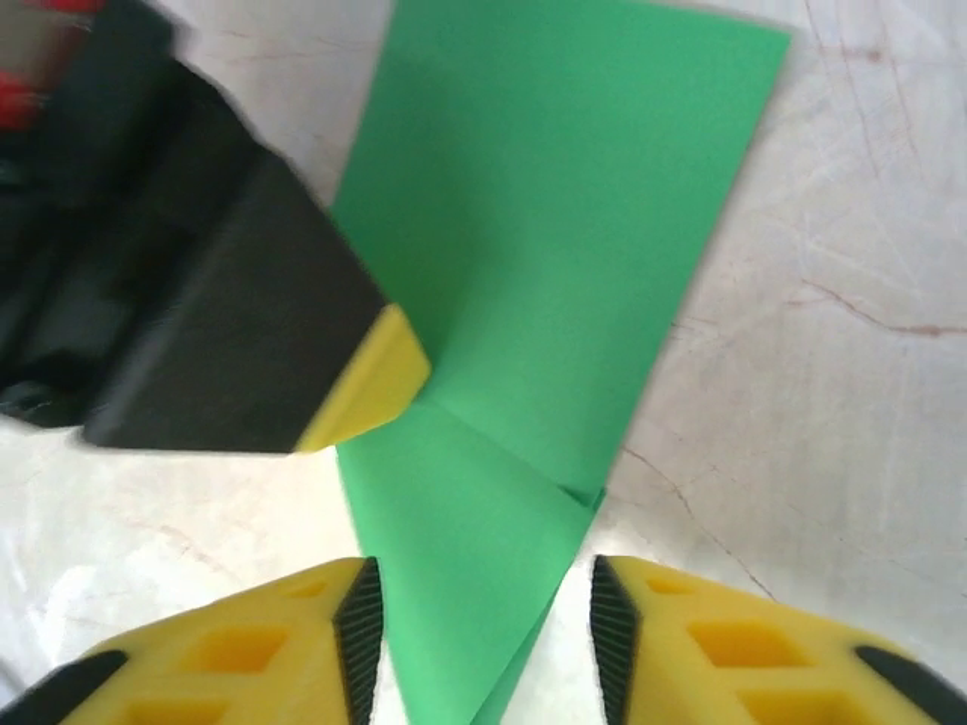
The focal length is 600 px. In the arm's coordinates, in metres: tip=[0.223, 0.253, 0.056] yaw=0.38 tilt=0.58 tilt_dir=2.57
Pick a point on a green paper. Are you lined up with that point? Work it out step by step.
Green paper: at (559, 227)
Spot straight below the gripper: (560, 514)
Gap right in the picture ≈ 0.001 m
Gap up in the picture ≈ 0.067 m
Picture right, in the arm's axes = (cos(yaw), sin(yaw)) = (cos(0.38), sin(0.38)) = (0.929, 0.371)
Picture up, in the arm's axes = (-sin(yaw), cos(yaw)) = (-0.371, 0.929)
Move = gap right × picture right + gap up × picture up = 0.001 × (0.929, 0.371) + 0.067 × (-0.371, 0.929) = (-0.024, 0.063) m
New position = tip + move = (0.223, 0.253) + (-0.024, 0.063) = (0.199, 0.316) m
Length of the move = √((-0.024)² + 0.063²) = 0.067 m
Lined up (within 0.02 m)? 0.067 ≥ 0.02, so no
